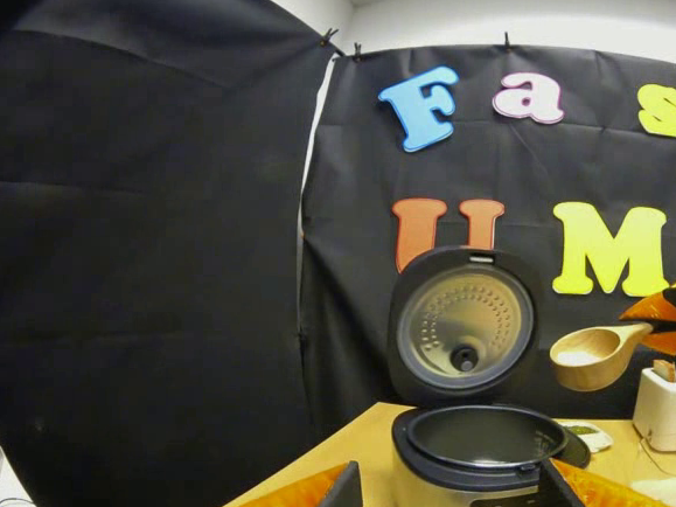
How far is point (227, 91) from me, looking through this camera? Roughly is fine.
99 cm
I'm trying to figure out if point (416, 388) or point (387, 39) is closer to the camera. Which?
point (416, 388)
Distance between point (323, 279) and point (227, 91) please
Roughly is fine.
73 cm
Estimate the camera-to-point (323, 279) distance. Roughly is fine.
115 cm
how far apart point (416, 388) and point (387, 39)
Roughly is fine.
149 cm
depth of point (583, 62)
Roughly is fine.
94 cm
